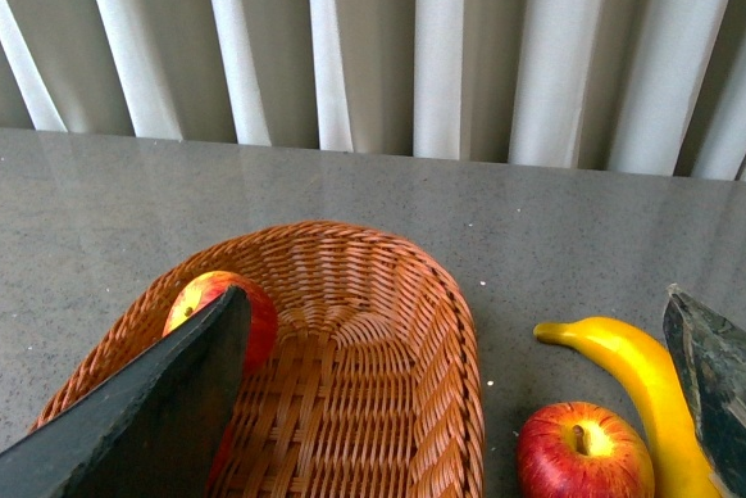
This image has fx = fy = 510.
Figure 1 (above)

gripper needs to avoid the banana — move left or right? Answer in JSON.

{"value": "left"}

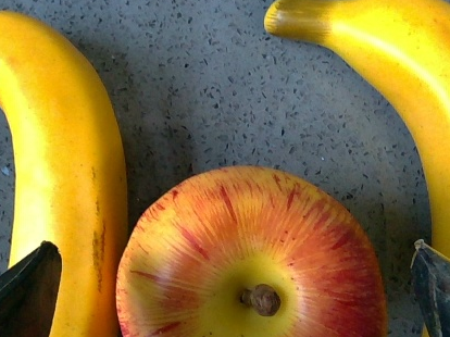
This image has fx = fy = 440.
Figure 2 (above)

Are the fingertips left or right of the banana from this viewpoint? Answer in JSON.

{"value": "right"}

